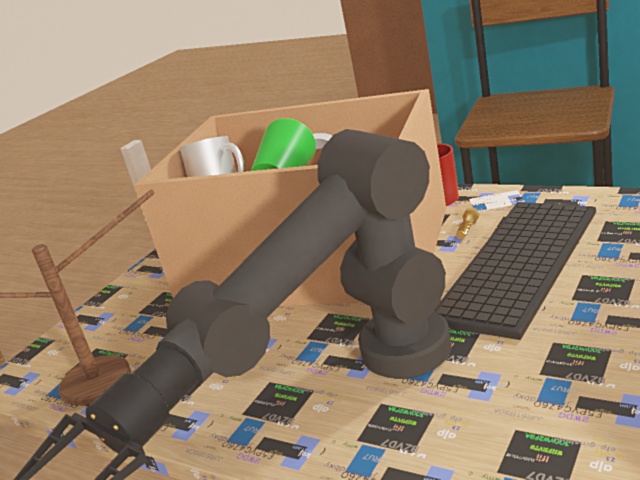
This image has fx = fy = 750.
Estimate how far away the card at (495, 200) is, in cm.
128.6
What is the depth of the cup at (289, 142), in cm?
122.2
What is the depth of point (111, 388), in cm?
78.7
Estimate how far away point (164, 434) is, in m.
0.930
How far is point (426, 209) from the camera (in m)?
1.156
